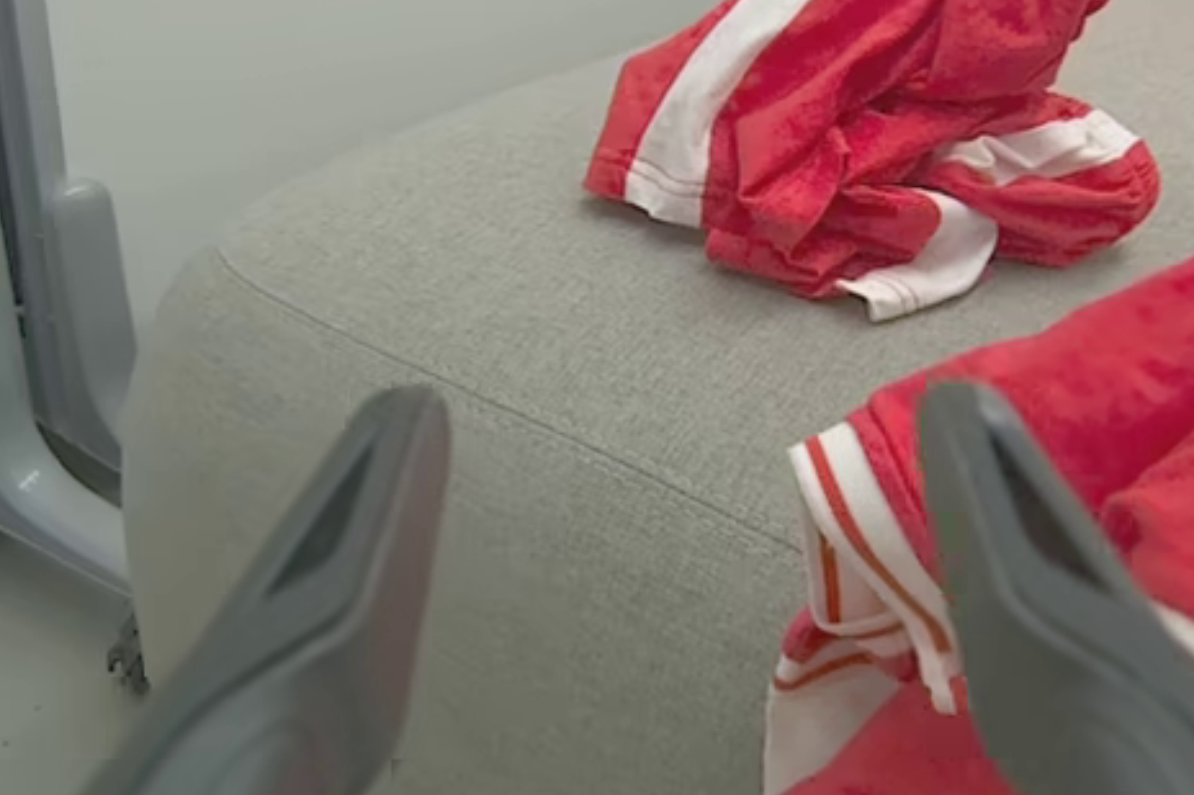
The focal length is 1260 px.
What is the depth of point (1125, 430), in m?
0.236
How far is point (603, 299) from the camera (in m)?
0.448
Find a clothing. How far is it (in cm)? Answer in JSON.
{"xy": [853, 132], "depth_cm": 44.5}
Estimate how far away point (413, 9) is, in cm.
95.4
